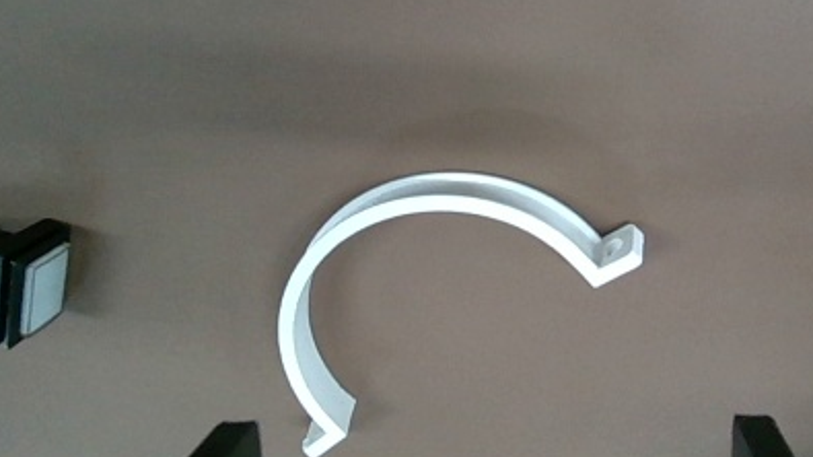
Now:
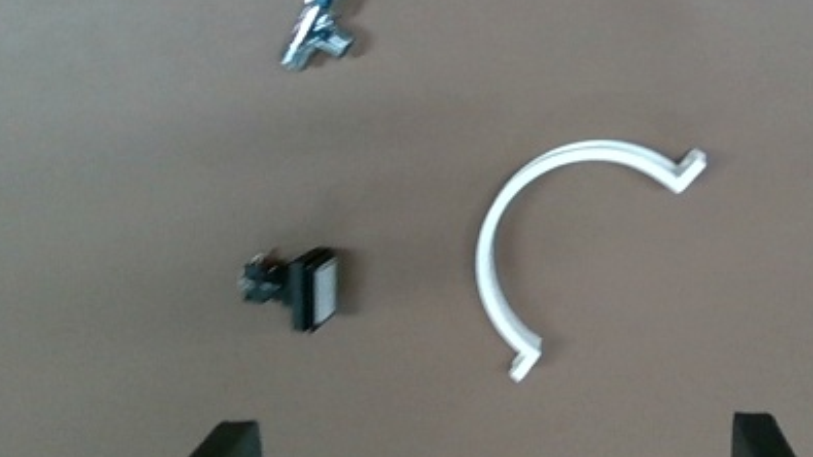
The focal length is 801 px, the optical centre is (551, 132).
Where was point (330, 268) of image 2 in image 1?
[57, 260]
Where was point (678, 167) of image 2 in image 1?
[602, 246]
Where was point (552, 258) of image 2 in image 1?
[394, 310]
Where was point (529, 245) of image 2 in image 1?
[365, 288]
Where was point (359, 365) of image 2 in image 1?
[91, 379]
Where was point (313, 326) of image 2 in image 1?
[17, 338]
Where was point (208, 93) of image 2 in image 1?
out of view
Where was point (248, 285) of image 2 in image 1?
out of view
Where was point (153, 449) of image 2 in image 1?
out of view
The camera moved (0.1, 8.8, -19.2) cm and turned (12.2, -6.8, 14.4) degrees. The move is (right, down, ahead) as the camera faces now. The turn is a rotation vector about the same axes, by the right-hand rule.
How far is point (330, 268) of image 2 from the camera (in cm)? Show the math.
Same point in image 1: (57, 260)
Lens distortion: small
Without the rotation = (57, 260) rotated by (-12.2, 6.8, -14.4) degrees = (217, 540)
Disparity in y = 540 − 268 = 272 px
Pixels from centre = 540 − 132 = 408 px
Depth = (focal length × move down − pixels from centre × move ahead) / disparity = (801 × 8.8 − 408 × (-19.2)) / 272 = (7048.8 − (-7833.6)) / 272 = 14882.4 / 272 = 54.7 cm
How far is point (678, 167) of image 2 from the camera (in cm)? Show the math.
Same point in image 1: (602, 246)
Lens distortion: small
Without the rotation = (602, 246) rotated by (-12.2, 6.8, -14.4) degrees = (755, 400)
Disparity in y = 400 − 167 = 233 px
Pixels from centre = 400 − 132 = 268 px
Depth = (focal length × move down − pixels from centre × move ahead) / disparity = (801 × 8.8 − 268 × (-19.2)) / 233 = (7048.8 − (-5145.6)) / 233 = 12194.4 / 233 = 52.3 cm
